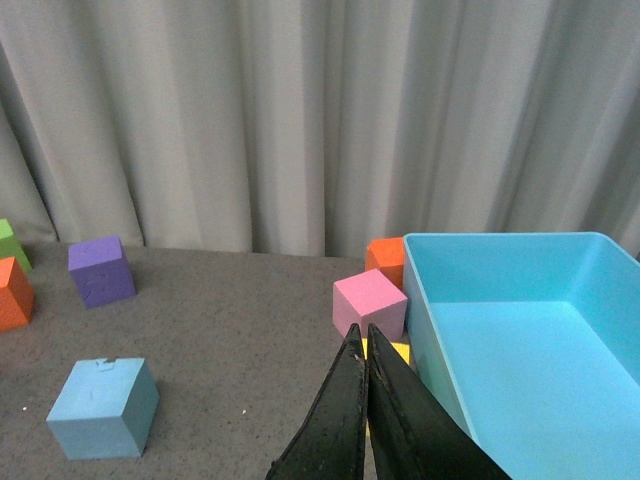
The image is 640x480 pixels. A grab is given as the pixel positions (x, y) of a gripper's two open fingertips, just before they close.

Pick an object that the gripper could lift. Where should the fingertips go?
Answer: [[67, 279], [135, 261]]

